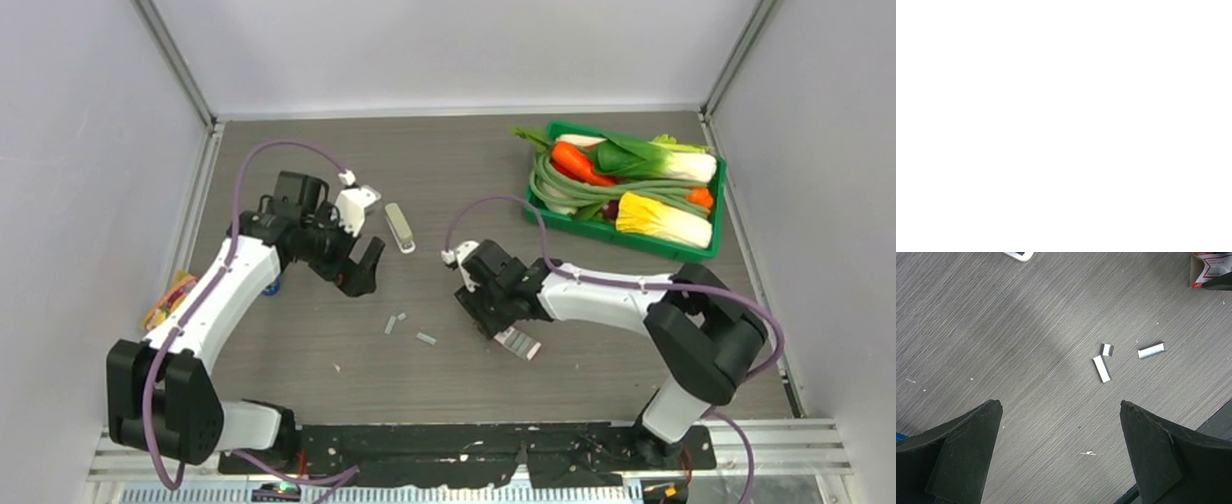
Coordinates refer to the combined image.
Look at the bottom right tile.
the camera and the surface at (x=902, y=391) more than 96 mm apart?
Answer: yep
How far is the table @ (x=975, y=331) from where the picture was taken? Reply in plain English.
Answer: Around 232 mm.
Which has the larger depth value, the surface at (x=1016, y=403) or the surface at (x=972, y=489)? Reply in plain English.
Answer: The surface at (x=1016, y=403) sits farther back.
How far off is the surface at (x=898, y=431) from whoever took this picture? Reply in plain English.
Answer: It's 247 mm away.
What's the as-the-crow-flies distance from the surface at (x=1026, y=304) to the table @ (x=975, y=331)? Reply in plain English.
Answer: 64 mm
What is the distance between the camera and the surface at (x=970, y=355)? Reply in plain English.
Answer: That's 237 mm.
